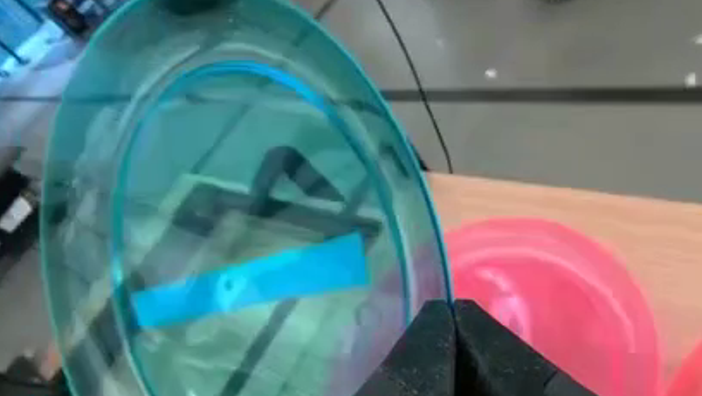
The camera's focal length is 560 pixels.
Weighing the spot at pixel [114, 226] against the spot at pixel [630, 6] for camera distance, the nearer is the spot at pixel [114, 226].
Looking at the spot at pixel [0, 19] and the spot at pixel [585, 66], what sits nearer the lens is the spot at pixel [585, 66].
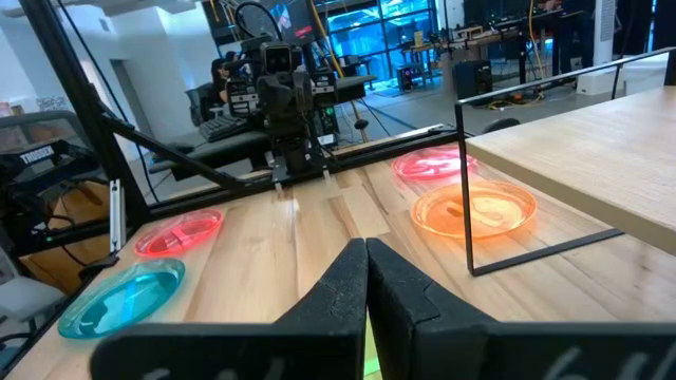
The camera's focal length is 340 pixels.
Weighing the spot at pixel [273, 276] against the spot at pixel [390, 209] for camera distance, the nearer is the spot at pixel [273, 276].
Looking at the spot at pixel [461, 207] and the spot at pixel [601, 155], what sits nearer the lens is the spot at pixel [601, 155].
